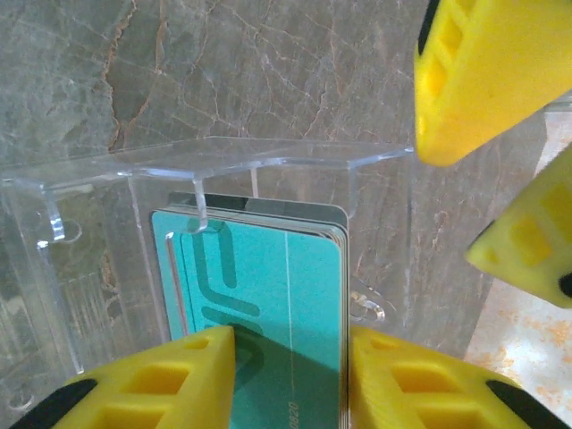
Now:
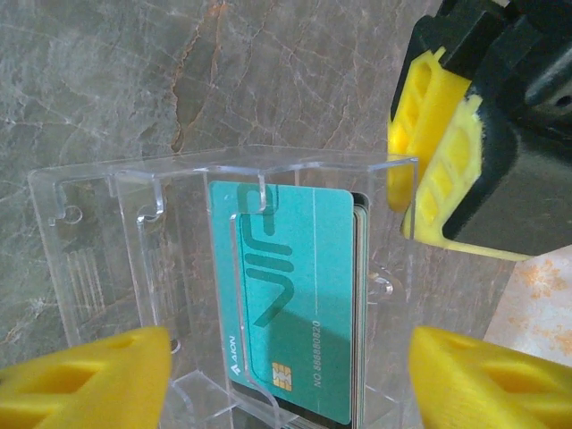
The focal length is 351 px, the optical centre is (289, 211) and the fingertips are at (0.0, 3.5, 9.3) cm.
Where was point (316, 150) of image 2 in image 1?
[283, 141]
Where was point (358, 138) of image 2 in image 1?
[339, 131]
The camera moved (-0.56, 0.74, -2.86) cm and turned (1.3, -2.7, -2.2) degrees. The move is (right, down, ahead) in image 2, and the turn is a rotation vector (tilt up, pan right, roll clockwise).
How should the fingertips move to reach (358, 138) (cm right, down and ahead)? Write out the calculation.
Same point in image 1: (339, 131)
Lens distortion: small
Corrected for the turn = (339, 131) rotated by (-1.3, 2.7, 2.2) degrees = (359, 141)
Shift in y = 141 − 138 = 3 px, too small to triangulate
Estimated depth ≈ 24.2 cm
Right of the camera = (x − centre x) × depth ÷ focal length = (358 − 289) × 24.2 ÷ 351 = 4.8 cm
Down from the camera = (y − centre y) × depth ÷ focal length = (138 − 211) × 24.2 ÷ 351 = -5.0 cm
Offset = (right, down, depth) − fingertips = (4.8, -5.0, 24.2) − (0.0, 3.5, 9.3) = (4.8, -8.5, 14.9) cm
Between the fingers? no
